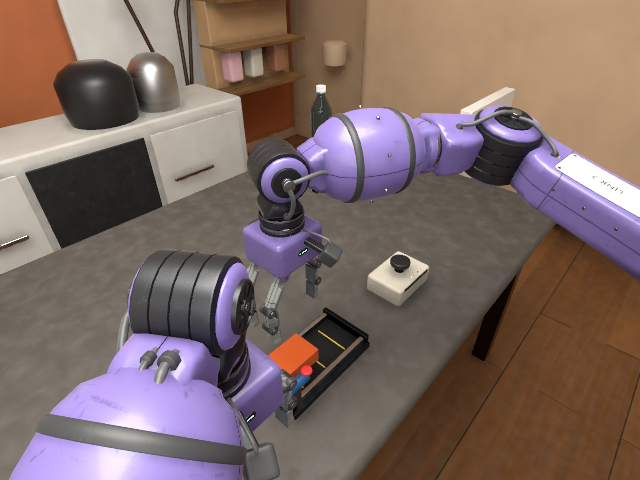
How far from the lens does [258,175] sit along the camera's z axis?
0.475m

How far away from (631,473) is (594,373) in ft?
1.313

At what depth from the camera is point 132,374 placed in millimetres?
225

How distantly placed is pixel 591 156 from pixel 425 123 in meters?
1.974

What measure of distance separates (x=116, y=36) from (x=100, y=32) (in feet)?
0.295

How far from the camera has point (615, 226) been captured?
0.481 meters

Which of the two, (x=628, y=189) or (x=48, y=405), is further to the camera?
(x=48, y=405)

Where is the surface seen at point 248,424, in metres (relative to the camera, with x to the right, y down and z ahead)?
(-0.056, 0.145, 0.310)

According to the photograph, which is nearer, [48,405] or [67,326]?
[48,405]

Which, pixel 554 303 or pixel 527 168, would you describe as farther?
pixel 554 303

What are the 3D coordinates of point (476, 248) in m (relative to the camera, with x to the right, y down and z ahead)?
(0.438, 0.024, 1.105)

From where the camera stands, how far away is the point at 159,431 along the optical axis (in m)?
0.197

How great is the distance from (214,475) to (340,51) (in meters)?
3.087

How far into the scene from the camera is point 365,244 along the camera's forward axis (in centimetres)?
112.3

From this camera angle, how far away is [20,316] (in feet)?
2.966

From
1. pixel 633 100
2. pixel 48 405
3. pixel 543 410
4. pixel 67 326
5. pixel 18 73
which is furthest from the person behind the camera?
pixel 18 73

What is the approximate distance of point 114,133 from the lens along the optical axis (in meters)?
1.766

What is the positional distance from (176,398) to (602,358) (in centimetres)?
200.7

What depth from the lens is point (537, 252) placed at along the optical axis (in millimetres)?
2298

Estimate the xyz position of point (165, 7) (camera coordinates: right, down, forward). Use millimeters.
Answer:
(-973, -1464, 2483)

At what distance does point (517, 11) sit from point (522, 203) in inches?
50.38

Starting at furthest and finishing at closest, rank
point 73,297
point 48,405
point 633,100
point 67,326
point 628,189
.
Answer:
point 633,100, point 73,297, point 67,326, point 48,405, point 628,189

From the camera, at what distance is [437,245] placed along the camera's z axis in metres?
1.117
